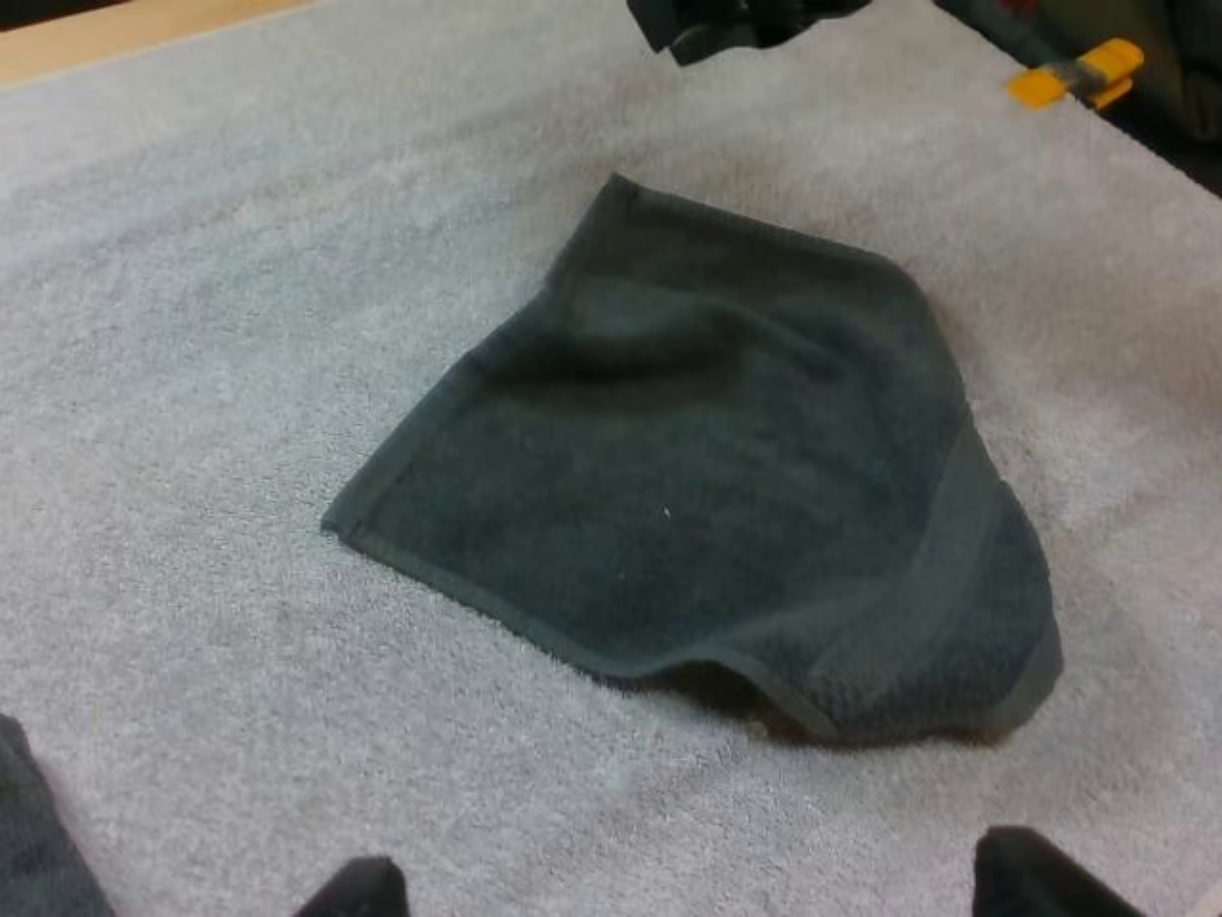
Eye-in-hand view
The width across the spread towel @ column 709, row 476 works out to 23 centimetres.
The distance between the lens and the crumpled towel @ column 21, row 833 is 31 centimetres.
